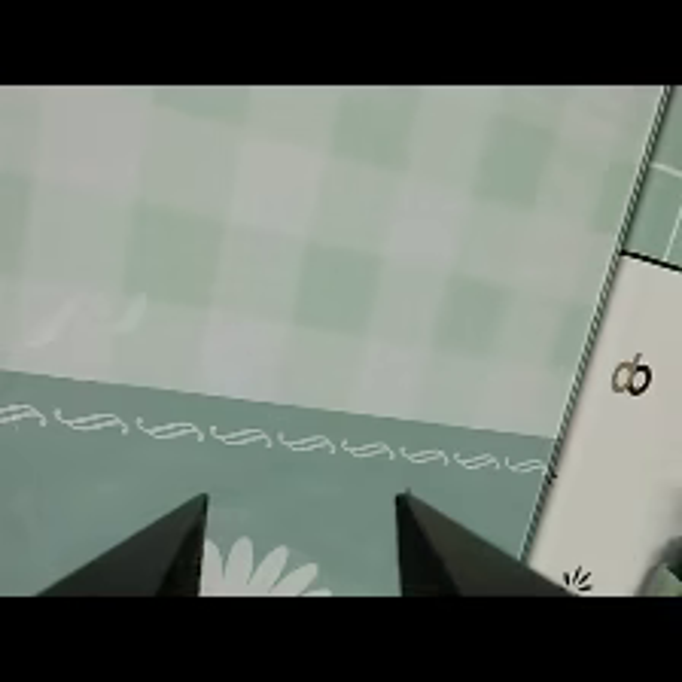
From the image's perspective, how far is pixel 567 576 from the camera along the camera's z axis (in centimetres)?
47.7

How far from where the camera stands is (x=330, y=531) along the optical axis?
0.395m

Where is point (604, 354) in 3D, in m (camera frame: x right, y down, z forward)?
(0.194, -0.015, 0.439)

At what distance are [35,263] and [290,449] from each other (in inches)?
6.19

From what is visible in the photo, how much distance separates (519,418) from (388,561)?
0.118m

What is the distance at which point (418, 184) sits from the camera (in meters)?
0.360

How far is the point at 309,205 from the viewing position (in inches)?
13.39

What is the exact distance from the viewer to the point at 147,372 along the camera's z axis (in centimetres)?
33.1

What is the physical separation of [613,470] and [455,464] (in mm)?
128

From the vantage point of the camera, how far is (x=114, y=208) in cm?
30.6

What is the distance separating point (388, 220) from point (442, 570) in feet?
0.787

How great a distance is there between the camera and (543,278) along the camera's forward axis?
1.332ft

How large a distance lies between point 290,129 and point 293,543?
0.217 m

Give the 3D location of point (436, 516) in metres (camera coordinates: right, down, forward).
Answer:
(0.035, 0.035, 0.176)

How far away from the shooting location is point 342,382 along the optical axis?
1.225 ft

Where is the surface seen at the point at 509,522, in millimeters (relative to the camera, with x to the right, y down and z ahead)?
(136, 92, 445)

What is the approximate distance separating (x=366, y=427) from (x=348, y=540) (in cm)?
6.8

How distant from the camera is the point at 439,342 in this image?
391mm
